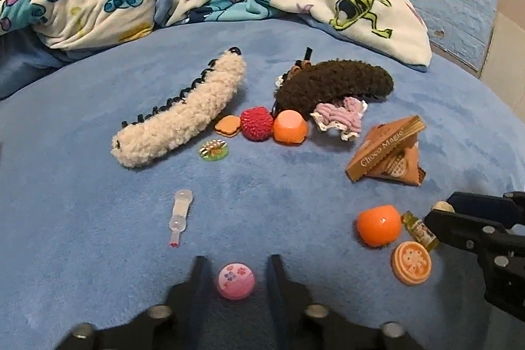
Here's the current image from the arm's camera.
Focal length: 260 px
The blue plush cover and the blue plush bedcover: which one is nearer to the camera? the blue plush cover
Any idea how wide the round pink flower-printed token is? approx. 0.7 in
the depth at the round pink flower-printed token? approx. 4.5 in
